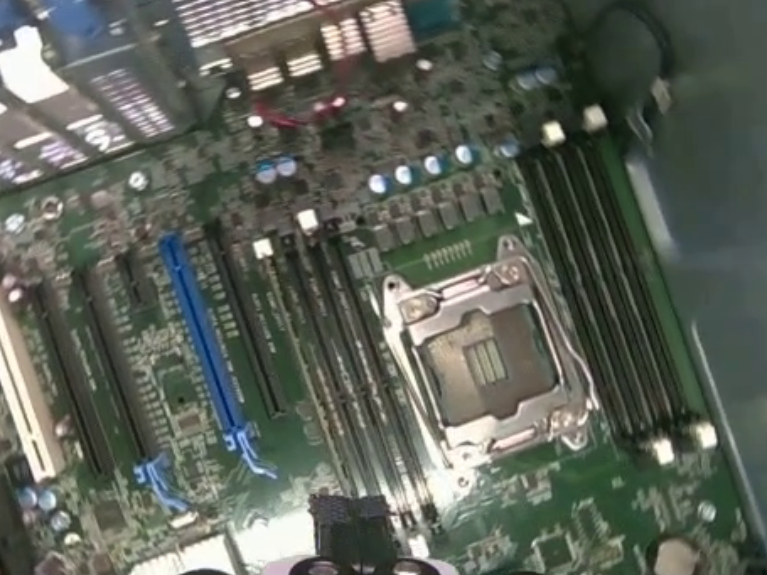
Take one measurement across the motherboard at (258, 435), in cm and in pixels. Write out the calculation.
True size ≈ 30.5 cm
Edges: (25, 521), (664, 286)
Apparent size = √((664 - 25)² + (521 - 286)²) = 681 px
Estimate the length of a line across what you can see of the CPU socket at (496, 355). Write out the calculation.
True size ≈ 7.3 cm
Edges: (415, 391), (561, 327)
Apparent size = √((561 - 415)² + (391 - 327)²) = 159 px
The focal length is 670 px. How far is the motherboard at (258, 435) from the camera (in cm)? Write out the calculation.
Distance = focal length × true size / apparent size = 670 × 30.5 / 681 = 30.0 cm
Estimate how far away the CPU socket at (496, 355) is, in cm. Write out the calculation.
Distance = focal length × true size / apparent size = 670 × 7.3 / 159 = 30.8 cm
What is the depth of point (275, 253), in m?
0.298
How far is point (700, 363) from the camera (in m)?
0.300
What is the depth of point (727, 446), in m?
0.301
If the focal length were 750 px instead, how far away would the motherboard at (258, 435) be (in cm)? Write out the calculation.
Distance = focal length × true size / apparent size = 750 × 30.5 / 681 = 33.6 cm
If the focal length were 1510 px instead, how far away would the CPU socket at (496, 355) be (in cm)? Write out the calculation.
Distance = focal length × true size / apparent size = 1510 × 7.3 / 159 = 69.3 cm
